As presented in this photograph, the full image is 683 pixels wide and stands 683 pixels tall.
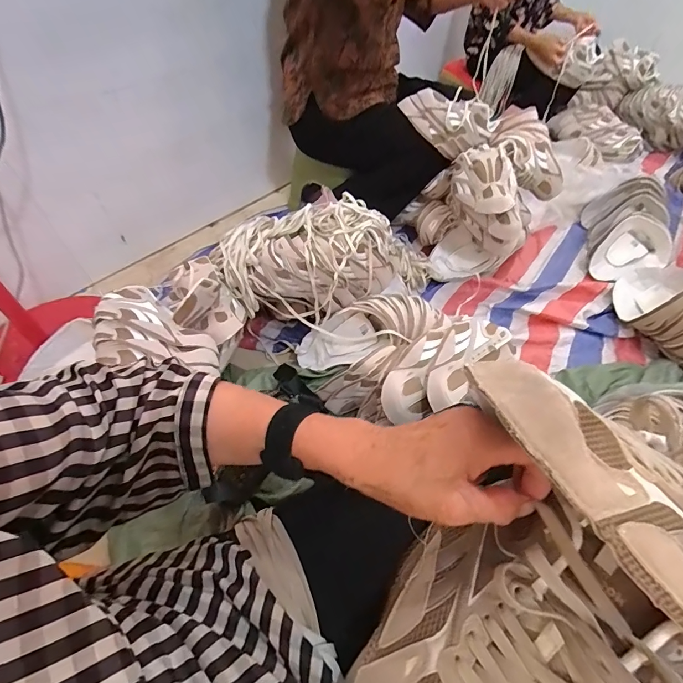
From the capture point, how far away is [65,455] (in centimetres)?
23.8

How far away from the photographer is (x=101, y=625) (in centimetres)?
20.1

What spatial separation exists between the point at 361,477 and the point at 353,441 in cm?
2.4

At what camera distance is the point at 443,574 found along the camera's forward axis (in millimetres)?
270

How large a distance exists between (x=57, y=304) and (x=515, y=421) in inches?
55.75

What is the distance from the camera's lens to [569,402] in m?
0.186

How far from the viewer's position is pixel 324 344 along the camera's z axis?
936 mm

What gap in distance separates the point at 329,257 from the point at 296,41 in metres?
0.568

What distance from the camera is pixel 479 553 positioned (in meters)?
0.259

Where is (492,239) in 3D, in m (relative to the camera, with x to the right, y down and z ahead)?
(0.417, -0.282, 1.049)

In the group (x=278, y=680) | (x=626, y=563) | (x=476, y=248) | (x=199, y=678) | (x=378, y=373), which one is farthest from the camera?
(x=476, y=248)

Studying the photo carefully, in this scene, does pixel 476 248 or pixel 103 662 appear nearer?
pixel 103 662

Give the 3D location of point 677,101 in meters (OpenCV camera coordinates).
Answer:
(1.442, -1.031, 1.626)

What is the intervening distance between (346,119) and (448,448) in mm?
1102

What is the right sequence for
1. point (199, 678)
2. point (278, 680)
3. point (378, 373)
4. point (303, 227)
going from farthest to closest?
point (303, 227) → point (378, 373) → point (278, 680) → point (199, 678)

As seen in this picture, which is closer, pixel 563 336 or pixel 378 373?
pixel 378 373

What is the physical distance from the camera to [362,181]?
4.285 ft

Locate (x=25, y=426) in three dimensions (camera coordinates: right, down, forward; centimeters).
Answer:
(-19.0, 5.1, 22.8)

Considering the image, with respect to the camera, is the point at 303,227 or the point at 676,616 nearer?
the point at 676,616

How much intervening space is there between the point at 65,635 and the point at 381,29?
1.181 m

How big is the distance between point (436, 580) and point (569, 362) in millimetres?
899

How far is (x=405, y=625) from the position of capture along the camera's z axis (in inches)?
10.17

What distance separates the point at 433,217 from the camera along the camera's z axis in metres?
1.176
